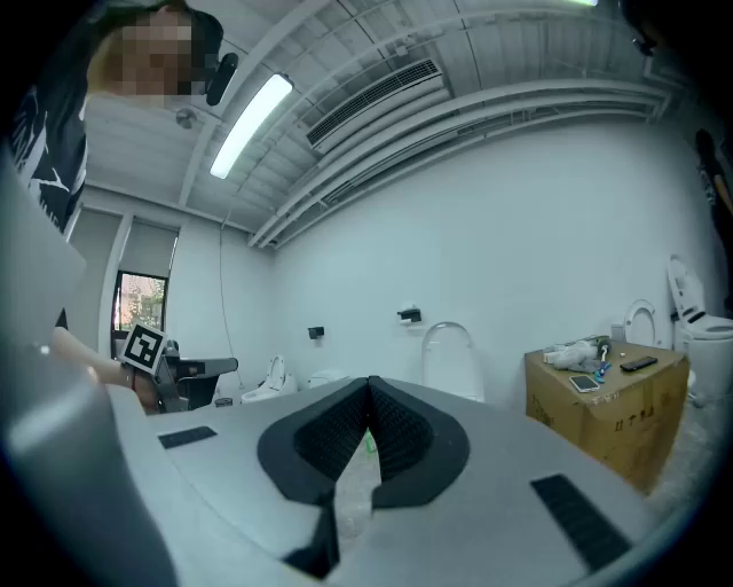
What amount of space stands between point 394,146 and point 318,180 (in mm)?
819

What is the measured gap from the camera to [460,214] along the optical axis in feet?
4.202

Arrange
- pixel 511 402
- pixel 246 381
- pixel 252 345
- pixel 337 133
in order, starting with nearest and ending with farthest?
pixel 511 402
pixel 337 133
pixel 246 381
pixel 252 345

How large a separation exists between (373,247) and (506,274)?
119.3 centimetres

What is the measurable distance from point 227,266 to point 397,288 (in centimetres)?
238.8

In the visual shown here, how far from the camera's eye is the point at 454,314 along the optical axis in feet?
4.052

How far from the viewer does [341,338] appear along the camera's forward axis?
69.99 inches

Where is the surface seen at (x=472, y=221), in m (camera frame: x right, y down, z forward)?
(0.857, -0.583, 1.225)

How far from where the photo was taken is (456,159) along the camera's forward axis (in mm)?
1324

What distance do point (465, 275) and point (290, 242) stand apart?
97.95 inches

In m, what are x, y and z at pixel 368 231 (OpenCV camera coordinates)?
(0.013, -0.661, 1.769)

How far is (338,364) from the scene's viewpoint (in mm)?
1763

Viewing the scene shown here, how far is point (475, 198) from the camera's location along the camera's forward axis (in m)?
1.219

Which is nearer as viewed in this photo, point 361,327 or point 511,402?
point 511,402

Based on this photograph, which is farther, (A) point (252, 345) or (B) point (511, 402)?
(A) point (252, 345)

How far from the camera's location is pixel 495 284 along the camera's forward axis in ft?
3.601

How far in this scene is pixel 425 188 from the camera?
1.475 meters

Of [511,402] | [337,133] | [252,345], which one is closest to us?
[511,402]

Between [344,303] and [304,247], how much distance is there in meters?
1.132

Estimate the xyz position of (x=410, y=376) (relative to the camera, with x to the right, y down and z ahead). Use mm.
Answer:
(365, 695, 1347)

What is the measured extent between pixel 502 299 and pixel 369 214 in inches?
58.82

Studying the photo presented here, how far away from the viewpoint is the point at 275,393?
5.254 feet
